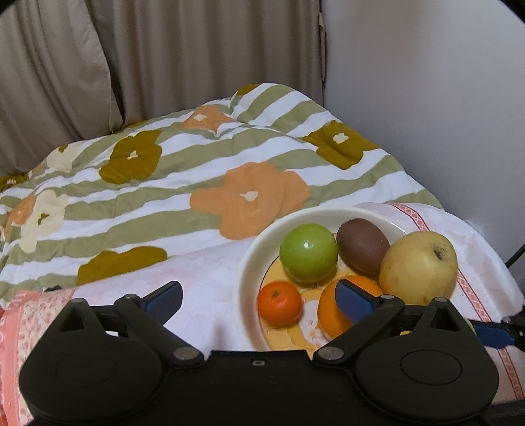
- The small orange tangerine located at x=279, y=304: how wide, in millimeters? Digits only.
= 38
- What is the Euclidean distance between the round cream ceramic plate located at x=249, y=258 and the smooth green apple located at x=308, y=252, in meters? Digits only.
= 0.053
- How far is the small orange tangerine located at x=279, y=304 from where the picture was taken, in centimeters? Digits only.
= 18.9
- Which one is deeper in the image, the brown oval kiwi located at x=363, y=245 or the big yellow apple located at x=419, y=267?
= brown oval kiwi
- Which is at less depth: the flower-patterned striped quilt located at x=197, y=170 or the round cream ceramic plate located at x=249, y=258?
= round cream ceramic plate
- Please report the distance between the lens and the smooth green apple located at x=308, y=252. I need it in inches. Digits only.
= 8.0
